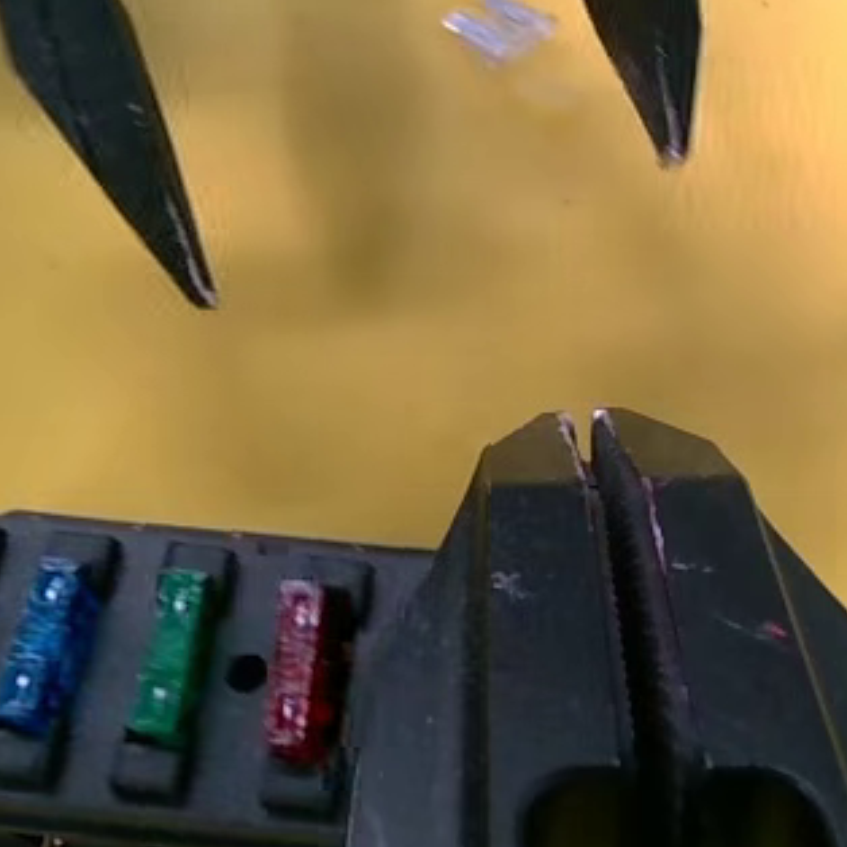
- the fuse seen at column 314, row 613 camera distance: 5.1 in.
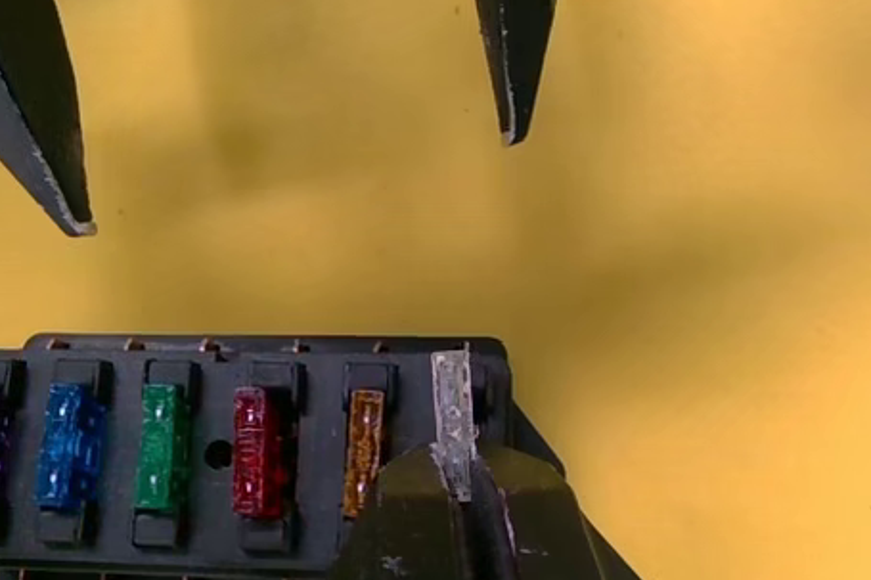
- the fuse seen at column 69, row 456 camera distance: 4.7 in.
